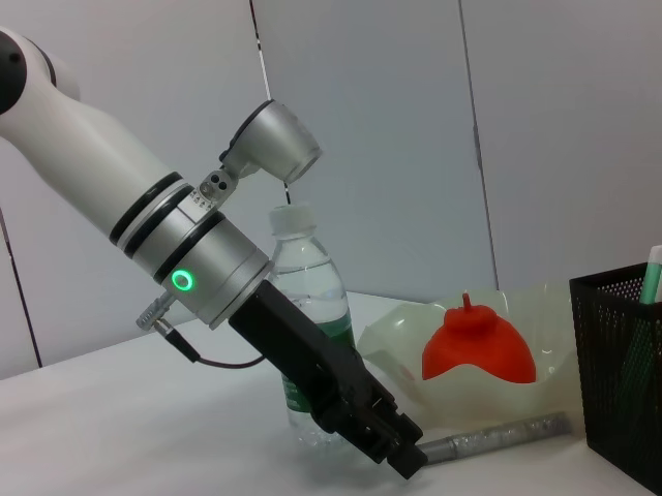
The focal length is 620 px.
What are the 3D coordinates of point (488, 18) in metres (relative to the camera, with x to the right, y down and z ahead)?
(0.150, -0.230, 0.628)

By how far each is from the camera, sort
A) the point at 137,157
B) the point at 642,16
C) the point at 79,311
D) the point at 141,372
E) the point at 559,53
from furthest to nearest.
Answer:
the point at 79,311
the point at 141,372
the point at 559,53
the point at 642,16
the point at 137,157

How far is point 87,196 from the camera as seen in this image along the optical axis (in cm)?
35.4

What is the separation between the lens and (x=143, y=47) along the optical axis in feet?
2.876

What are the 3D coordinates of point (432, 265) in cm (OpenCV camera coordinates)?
(11.8, 1.9, 78.0)

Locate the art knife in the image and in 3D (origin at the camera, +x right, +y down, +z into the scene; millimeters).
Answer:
(493,437), at (105, 127, 425)

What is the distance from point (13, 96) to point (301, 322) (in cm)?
20.5

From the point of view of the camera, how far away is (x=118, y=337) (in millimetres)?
885

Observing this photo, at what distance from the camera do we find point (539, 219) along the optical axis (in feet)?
2.087

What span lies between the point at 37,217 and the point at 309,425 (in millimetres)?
546

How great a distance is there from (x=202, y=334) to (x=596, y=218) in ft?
1.713

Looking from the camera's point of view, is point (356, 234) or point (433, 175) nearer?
point (433, 175)

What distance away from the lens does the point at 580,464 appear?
38.3 centimetres

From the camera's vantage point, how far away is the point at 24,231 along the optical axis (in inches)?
31.93

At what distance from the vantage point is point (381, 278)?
870 mm

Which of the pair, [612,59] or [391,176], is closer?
[612,59]

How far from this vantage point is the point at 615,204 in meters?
0.565

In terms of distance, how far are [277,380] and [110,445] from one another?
6.42 inches
